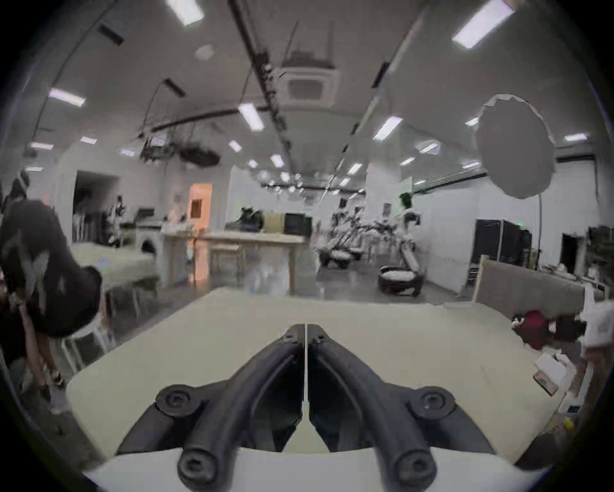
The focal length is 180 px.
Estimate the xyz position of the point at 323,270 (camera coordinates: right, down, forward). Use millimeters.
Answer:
(340, 509, 3814)

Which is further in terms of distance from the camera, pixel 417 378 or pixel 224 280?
pixel 224 280

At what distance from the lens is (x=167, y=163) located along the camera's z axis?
549.2cm

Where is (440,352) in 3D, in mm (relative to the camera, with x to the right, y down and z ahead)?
(553, 440, 539)

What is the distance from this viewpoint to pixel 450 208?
251.7 cm

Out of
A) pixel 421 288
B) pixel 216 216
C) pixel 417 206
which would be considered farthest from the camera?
pixel 216 216

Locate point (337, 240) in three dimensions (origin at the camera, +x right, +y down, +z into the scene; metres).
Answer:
(0.675, -0.135, 3.988)

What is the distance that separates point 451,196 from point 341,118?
488.0 centimetres

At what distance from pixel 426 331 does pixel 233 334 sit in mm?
901

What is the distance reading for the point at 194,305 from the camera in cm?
85.1

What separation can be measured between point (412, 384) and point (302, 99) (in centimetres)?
390.6

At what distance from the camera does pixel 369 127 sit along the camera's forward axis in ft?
18.720

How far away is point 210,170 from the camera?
20.696 feet

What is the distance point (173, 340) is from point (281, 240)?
1.388 metres

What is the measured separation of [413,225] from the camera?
2.328 meters

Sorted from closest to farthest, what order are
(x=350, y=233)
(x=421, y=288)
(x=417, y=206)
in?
(x=421, y=288) < (x=417, y=206) < (x=350, y=233)

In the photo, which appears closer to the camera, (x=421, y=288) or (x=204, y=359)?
(x=204, y=359)

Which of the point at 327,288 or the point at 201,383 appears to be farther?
the point at 327,288

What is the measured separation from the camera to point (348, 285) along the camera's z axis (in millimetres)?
2914

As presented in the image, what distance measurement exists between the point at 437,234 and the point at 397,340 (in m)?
3.067

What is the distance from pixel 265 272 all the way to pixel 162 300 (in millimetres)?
2004

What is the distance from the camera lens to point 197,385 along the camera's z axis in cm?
35.5

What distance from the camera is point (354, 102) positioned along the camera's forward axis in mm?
4304
